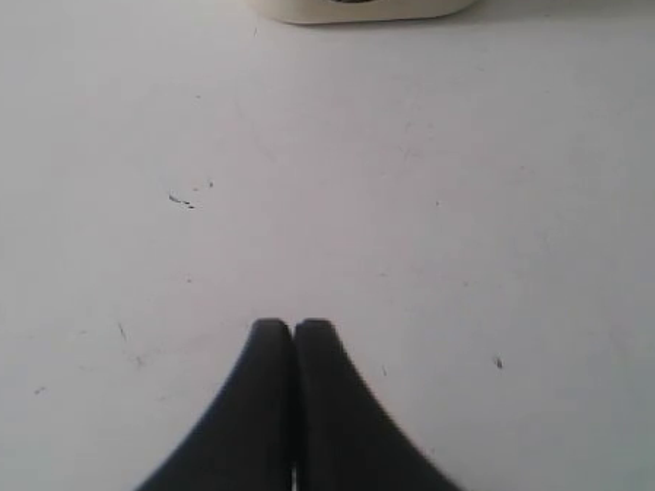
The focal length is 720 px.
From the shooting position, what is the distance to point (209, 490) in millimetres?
72

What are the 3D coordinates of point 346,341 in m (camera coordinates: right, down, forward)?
(0.007, 0.035, 0.271)

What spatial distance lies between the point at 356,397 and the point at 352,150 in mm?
259

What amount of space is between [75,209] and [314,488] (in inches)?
10.55

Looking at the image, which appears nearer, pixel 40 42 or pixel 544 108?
pixel 544 108

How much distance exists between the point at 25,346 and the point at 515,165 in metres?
0.225

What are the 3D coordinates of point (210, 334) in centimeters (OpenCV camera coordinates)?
(-4.4, 3.3, 27.2)

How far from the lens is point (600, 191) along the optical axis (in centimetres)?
32.7

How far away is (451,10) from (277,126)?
0.460 ft

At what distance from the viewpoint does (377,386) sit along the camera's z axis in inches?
10.17

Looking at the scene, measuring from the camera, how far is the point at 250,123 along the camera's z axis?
35.8cm

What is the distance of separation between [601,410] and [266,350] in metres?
0.185

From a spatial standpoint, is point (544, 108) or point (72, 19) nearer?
point (544, 108)

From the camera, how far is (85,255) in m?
0.298

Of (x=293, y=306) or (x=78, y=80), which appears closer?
(x=293, y=306)

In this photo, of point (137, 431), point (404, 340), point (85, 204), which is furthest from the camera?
point (85, 204)

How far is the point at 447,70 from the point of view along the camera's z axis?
0.390 meters

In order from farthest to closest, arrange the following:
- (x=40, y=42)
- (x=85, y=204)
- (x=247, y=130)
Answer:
(x=40, y=42) > (x=247, y=130) > (x=85, y=204)

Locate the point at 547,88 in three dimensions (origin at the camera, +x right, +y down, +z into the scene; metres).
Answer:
(0.115, -0.082, 0.378)

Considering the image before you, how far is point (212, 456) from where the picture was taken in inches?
3.09

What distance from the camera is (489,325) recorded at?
0.277 m

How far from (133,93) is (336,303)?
0.176 m

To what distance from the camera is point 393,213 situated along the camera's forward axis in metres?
0.316
